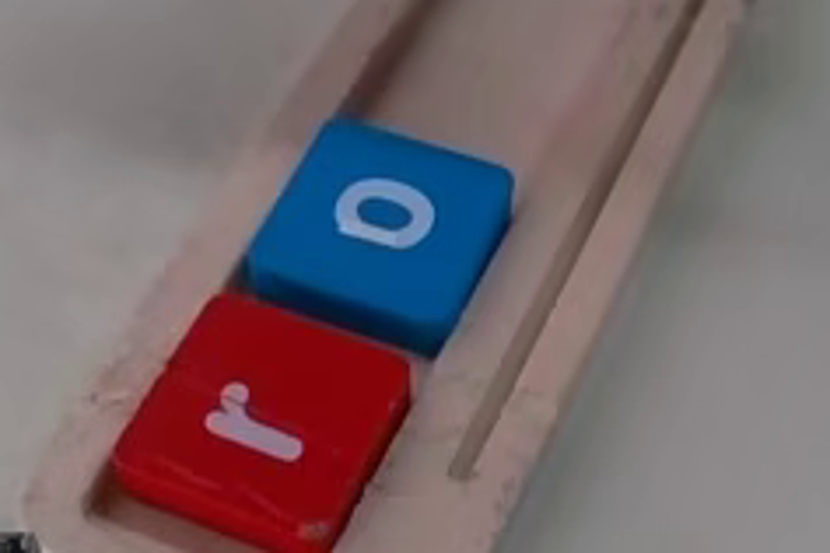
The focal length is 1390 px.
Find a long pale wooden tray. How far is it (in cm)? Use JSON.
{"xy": [523, 36], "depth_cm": 22.6}
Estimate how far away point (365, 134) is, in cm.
20.4
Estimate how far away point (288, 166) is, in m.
0.208
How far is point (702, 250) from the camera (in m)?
0.205
